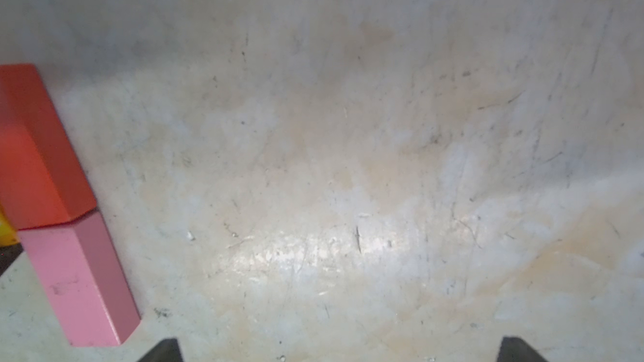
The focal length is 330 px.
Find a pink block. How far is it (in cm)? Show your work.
Pixel: (72, 253)
Edge pixels: (59, 225), (105, 346)
Span in pixels = sqrt((105 - 59)^2 + (346 - 225)^2) = 129 px
Real span: about 5.9 cm
Distance from the camera = focal length * real span / span in pixels = 330 * 5.9 / 129 = 15.1 cm
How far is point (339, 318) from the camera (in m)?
0.154
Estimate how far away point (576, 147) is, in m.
0.119
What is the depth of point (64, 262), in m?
0.142
